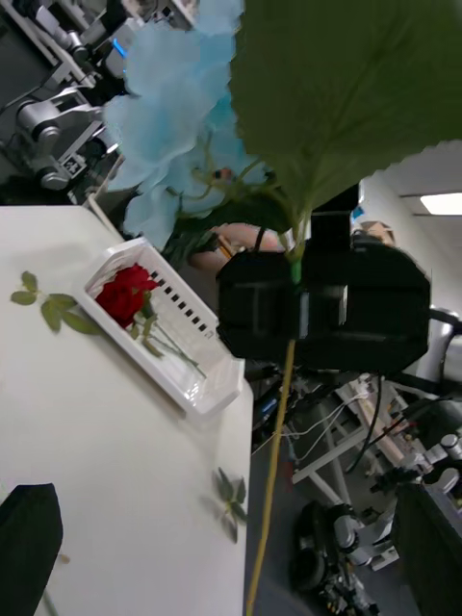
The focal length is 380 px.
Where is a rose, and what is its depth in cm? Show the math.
Location: (122, 298)
Endpoints: (114, 279), (141, 306)
Apparent span = √((141 - 114)² + (306 - 279)²) = 38 px
Physical span ≈ 7.3 cm
Distance from the camera = focal length × physical span / apparent span = 380 × 7.3 / 38 = 73.0 cm
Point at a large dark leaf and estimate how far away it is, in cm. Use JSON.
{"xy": [324, 99], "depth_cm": 12.2}
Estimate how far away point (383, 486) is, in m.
2.087
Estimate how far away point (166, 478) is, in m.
0.581
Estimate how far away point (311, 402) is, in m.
1.264
